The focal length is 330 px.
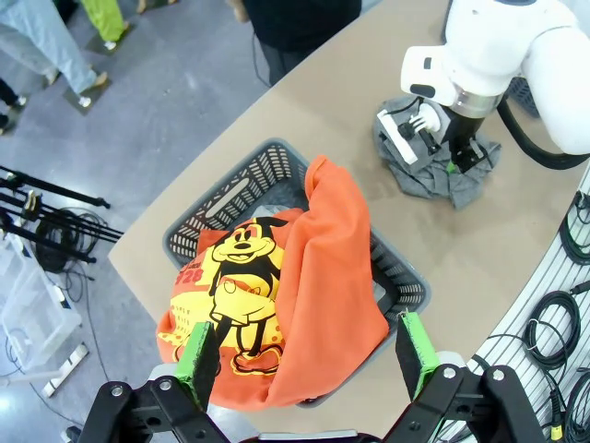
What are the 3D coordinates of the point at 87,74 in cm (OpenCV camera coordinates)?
(-122.7, -87.7, 158.3)

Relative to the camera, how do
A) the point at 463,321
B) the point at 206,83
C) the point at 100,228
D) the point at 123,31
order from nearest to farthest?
the point at 463,321
the point at 100,228
the point at 206,83
the point at 123,31

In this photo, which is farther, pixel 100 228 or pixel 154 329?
pixel 154 329

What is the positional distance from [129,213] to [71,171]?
56.2 centimetres

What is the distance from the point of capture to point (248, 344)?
347mm

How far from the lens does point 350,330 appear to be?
14.64 inches

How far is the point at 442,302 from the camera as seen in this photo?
49.9 cm

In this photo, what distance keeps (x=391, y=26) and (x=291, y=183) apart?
0.42 meters

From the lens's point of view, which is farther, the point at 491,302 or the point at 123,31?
the point at 123,31

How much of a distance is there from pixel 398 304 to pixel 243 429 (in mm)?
1195

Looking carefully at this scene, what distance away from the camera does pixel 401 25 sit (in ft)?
2.03

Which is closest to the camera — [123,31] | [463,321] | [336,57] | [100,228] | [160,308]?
[463,321]

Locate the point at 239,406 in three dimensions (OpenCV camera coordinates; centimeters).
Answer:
(-5.6, 19.0, 30.7)

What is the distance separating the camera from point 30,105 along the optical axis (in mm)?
1850

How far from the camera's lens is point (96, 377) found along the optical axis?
1.41 meters

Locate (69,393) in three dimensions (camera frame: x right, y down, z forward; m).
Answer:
(-1.250, 0.956, 1.387)

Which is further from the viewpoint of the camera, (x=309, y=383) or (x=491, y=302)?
(x=491, y=302)

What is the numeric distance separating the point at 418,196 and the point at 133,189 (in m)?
1.48

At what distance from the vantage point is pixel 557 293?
589 mm

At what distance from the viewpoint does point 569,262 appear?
610 millimetres

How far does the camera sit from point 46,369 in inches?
56.59

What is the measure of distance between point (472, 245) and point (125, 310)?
1.52 m

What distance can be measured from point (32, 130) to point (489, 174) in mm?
2604
